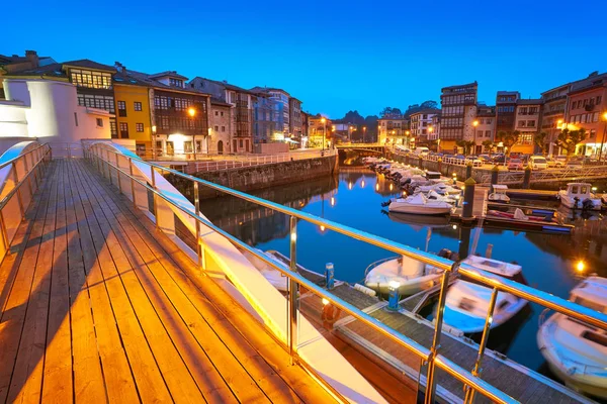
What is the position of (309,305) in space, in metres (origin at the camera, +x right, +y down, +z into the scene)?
(0.18, 3.30, 10.71)

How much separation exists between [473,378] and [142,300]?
10.5 ft

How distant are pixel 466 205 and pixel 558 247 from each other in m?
6.18

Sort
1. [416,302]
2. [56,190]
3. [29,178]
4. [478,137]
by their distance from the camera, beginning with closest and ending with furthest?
[29,178] < [56,190] < [416,302] < [478,137]

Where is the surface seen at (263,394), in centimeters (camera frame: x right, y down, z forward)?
(-26, 127, 221)

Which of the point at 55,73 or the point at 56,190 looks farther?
the point at 55,73

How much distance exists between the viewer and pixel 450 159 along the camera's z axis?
48.6 m

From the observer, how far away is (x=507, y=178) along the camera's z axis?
117 ft

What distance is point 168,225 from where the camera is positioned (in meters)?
5.80

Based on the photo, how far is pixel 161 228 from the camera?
19.2 feet

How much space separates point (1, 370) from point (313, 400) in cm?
226

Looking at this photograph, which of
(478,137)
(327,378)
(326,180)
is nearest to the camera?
(327,378)

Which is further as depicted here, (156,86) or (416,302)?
(156,86)

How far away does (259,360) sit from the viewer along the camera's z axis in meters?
2.55

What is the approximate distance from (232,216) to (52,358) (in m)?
25.3

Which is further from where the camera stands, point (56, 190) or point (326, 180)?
point (326, 180)

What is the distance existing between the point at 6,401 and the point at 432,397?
2.60m

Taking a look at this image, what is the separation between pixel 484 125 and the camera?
216 feet

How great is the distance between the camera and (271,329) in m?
2.84

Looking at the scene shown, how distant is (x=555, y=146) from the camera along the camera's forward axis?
2116 inches

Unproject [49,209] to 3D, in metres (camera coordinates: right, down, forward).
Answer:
(-5.63, 0.17, 7.45)

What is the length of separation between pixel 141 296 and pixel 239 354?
155cm

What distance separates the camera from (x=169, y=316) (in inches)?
124
